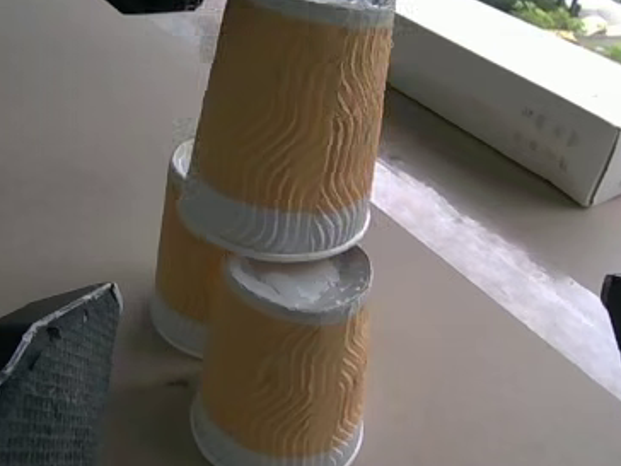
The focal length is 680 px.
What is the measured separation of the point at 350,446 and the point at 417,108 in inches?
14.15

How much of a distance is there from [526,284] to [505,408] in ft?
0.330

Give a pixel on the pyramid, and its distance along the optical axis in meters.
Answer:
[284,246], 0.231 meters

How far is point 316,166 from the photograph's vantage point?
222 mm

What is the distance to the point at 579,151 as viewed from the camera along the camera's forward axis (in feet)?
1.502

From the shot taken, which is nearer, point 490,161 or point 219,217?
point 219,217

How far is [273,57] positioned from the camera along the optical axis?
0.685 feet

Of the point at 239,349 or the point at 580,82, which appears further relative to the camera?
the point at 580,82

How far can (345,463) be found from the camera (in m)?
0.265

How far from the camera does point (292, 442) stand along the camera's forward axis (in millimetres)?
252

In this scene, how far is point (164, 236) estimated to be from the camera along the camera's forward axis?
305mm

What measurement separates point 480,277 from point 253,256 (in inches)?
7.46

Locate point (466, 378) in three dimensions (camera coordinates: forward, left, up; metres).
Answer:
(0.314, -0.073, -0.068)

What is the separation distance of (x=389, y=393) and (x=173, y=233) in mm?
120

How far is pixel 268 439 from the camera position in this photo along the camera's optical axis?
252 millimetres

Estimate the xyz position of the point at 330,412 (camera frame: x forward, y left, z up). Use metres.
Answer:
(0.251, -0.007, -0.067)

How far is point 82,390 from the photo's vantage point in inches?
3.34

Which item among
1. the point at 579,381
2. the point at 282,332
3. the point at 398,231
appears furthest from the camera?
the point at 398,231
